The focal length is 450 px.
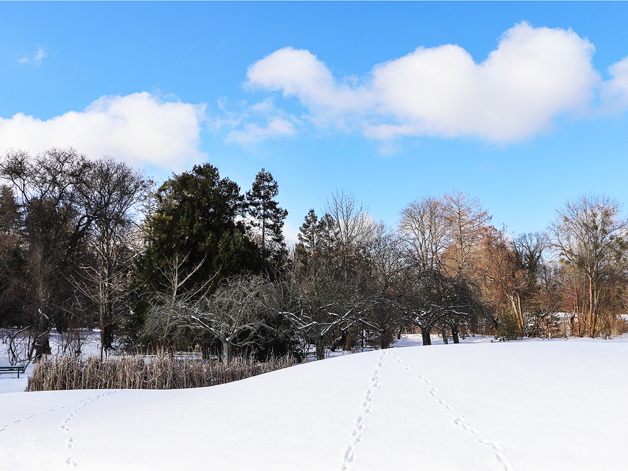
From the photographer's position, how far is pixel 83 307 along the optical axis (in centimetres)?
2343

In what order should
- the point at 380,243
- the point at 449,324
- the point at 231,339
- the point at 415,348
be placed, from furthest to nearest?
1. the point at 380,243
2. the point at 449,324
3. the point at 231,339
4. the point at 415,348

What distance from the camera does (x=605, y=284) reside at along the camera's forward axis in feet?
80.1

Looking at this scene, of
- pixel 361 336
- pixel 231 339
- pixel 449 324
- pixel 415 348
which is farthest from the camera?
pixel 361 336

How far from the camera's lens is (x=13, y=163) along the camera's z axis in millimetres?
24576

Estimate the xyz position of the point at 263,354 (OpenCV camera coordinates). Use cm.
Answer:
(-198, 472, 1777)

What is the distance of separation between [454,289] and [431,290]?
91 cm

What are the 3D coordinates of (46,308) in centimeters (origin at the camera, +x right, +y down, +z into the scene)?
(-1181, 324, 2024)

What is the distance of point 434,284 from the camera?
17736mm

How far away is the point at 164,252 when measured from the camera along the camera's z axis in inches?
766

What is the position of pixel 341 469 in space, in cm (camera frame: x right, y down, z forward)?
(32, 269, 512)

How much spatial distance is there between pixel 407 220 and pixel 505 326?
40.4ft

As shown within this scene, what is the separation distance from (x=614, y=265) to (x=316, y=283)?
1904cm

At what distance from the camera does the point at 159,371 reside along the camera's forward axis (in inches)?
473

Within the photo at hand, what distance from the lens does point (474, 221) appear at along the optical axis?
33.1m

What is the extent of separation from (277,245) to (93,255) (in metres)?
11.0

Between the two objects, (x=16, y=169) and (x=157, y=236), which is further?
(x=16, y=169)

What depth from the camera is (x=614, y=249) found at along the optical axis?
80.6 ft

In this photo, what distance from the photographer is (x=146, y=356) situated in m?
16.7

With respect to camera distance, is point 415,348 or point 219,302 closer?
point 415,348

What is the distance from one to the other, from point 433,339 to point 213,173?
16950 mm

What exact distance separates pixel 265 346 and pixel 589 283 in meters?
18.3

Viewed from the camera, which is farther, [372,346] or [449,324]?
[372,346]
